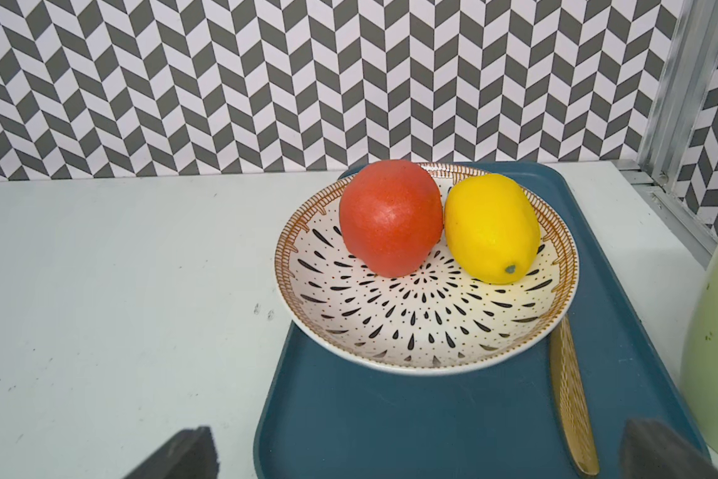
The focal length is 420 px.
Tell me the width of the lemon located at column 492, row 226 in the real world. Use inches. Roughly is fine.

2 in

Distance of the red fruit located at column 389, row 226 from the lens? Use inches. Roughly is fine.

10 in

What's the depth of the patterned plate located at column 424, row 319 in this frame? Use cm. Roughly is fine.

25 cm

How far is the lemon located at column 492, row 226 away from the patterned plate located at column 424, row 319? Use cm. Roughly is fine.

7 cm

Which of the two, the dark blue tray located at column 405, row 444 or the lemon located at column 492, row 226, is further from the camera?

the lemon

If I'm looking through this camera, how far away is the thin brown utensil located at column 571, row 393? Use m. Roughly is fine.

0.22 m

